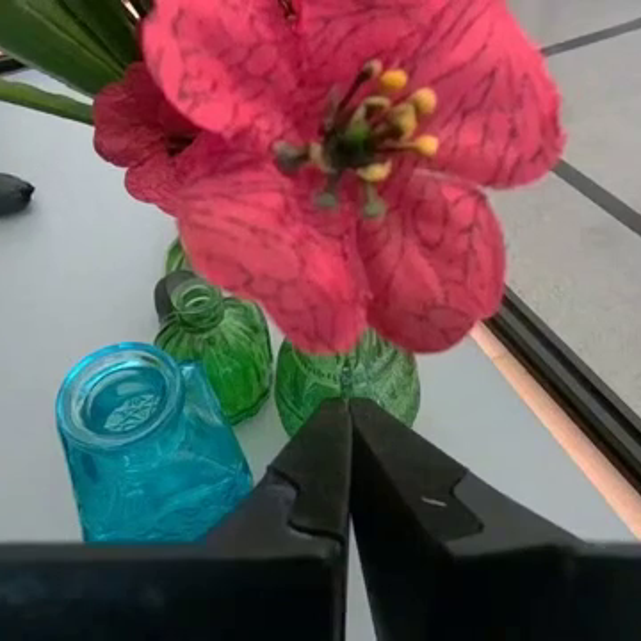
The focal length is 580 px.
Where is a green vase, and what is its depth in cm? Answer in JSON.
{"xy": [373, 373], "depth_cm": 25.4}
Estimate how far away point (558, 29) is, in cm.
268.2
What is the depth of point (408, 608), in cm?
7.0
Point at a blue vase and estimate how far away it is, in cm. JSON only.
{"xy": [155, 456], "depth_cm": 21.1}
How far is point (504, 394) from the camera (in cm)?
34.9
